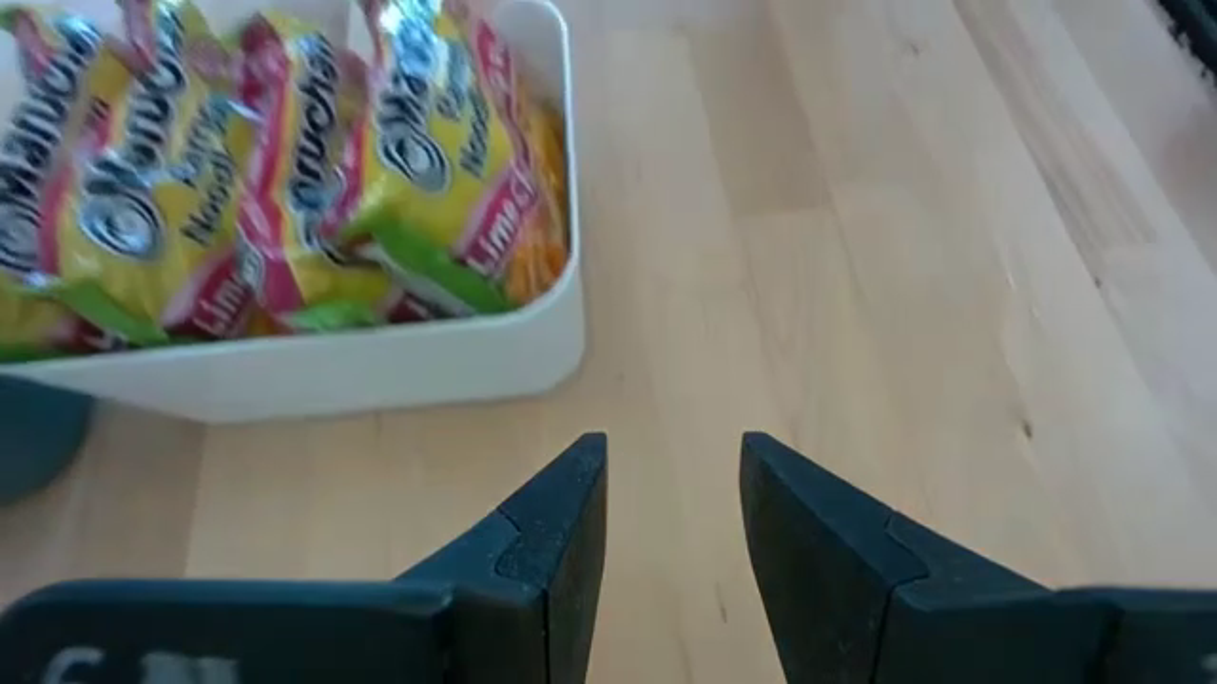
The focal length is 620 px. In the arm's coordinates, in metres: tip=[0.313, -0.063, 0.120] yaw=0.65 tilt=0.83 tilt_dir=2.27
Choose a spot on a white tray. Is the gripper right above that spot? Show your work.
White tray: at (379, 361)
Going straight down, the gripper lands at: (663, 564)
Offset right in the picture ≈ -0.092 m
Offset up in the picture ≈ 0.056 m
Picture right, in the arm's axes = (cos(yaw), sin(yaw)) = (cos(0.65), sin(0.65)) = (0.796, 0.605)
Picture up, in the arm's axes = (-sin(yaw), cos(yaw)) = (-0.605, 0.796)
Move = offset right · picture right + offset up · picture up = -0.092 · (0.796, 0.605) + 0.056 · (-0.605, 0.796) = (-0.107, -0.011) m
New position = tip + move = (0.313, -0.063) + (-0.107, -0.011) = (0.206, -0.074) m
Length of the move = √((-0.107)² + (-0.011)²) = 0.108 m
Lined up (within 0.02 m)? 0.108 ≥ 0.02, so no
